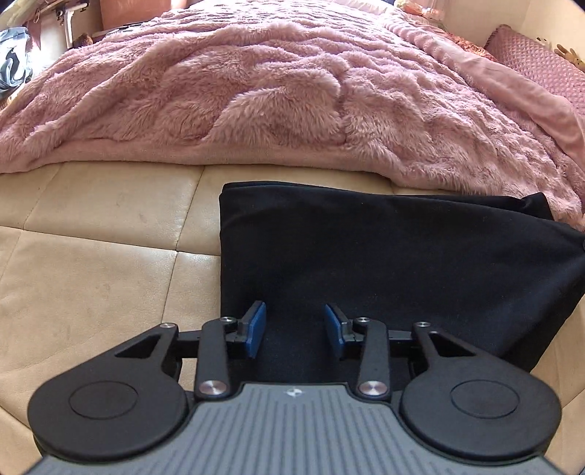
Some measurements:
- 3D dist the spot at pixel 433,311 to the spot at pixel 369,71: 32 cm
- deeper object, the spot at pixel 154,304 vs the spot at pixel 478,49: the spot at pixel 478,49
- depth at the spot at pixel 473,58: 58 cm
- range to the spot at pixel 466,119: 32 cm
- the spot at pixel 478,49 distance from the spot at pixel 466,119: 184 cm
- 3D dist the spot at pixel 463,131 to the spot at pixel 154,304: 41 cm
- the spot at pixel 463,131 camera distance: 30 cm
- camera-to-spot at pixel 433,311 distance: 17 cm
